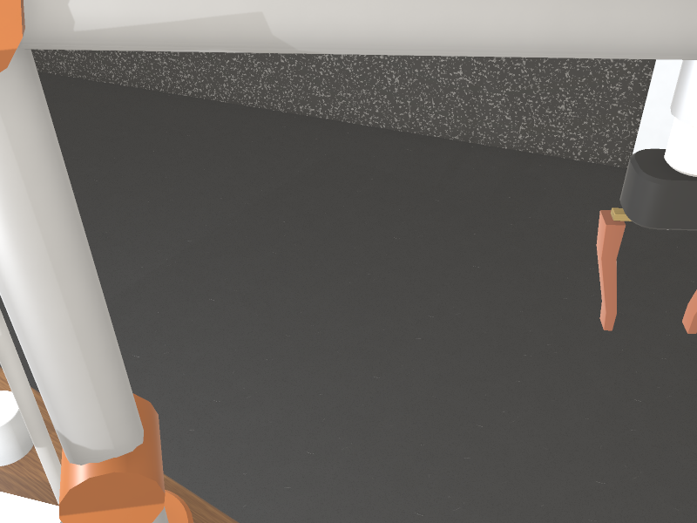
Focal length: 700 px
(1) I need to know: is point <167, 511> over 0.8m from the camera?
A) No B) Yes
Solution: A) No
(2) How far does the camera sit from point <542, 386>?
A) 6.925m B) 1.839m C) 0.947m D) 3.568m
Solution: B) 1.839m
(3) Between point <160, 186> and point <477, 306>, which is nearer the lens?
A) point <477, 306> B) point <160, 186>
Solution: A) point <477, 306>
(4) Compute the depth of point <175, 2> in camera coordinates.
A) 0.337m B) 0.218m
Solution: A) 0.337m
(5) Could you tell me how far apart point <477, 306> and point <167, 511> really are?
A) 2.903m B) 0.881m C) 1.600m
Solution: C) 1.600m
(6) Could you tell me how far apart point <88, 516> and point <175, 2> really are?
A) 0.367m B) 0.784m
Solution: A) 0.367m
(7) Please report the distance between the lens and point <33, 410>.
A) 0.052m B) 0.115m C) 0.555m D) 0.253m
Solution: C) 0.555m
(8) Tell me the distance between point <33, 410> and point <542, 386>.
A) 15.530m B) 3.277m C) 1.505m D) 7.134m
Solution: C) 1.505m
